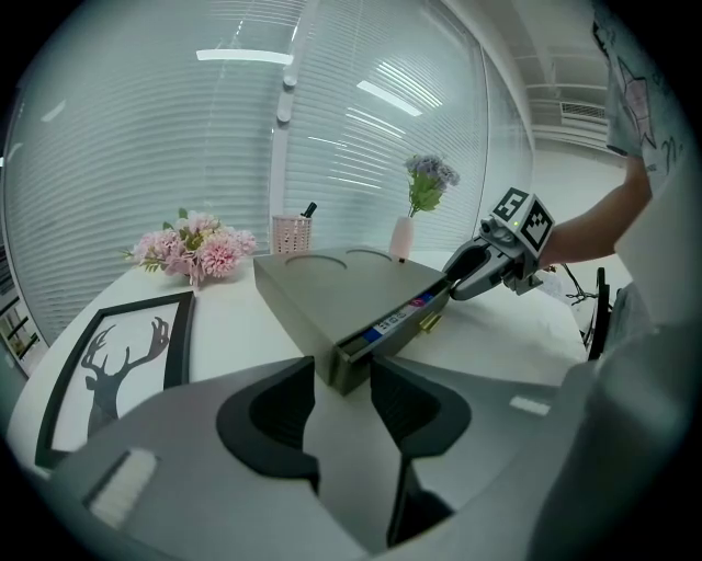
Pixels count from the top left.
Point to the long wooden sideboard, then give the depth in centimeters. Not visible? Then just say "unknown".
unknown
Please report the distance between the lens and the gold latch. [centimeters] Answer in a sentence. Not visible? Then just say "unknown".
The gold latch appears at a camera distance of 18.2 cm.
